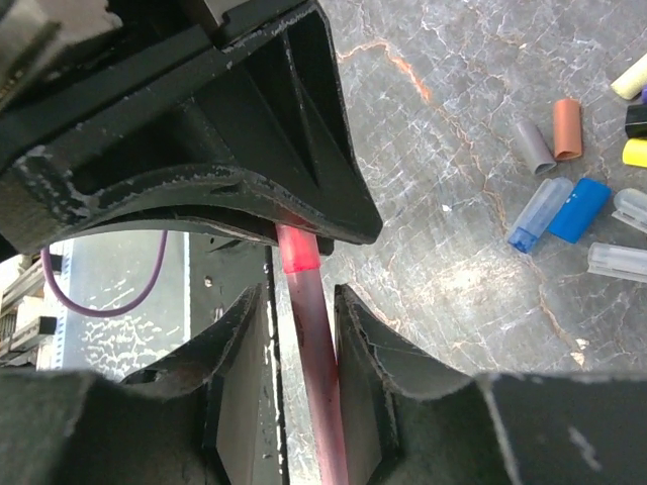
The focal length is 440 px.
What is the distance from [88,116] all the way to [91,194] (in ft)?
0.039

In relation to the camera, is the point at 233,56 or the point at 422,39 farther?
the point at 422,39

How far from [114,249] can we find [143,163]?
0.568 m

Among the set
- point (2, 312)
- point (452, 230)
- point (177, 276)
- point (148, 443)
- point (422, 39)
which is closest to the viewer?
point (148, 443)

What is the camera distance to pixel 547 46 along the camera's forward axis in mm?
258

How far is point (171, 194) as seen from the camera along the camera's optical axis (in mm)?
88

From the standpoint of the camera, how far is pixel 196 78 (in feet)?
0.269

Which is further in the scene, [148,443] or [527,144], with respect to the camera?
[527,144]

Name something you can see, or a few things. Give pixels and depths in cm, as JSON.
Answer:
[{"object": "pink-red pen", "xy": [312, 333], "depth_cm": 13.6}]

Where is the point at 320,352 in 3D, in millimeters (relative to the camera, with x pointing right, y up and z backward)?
(-1, -34, -135)

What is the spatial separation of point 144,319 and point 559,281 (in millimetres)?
434

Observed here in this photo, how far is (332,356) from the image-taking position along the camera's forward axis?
0.137 m

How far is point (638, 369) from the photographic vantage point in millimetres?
202

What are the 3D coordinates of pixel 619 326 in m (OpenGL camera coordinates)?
(0.139, -0.040, -0.210)

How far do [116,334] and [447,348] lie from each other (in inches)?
17.27

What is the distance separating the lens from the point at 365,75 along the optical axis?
349 millimetres

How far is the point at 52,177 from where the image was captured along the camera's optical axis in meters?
0.062

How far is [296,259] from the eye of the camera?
139mm
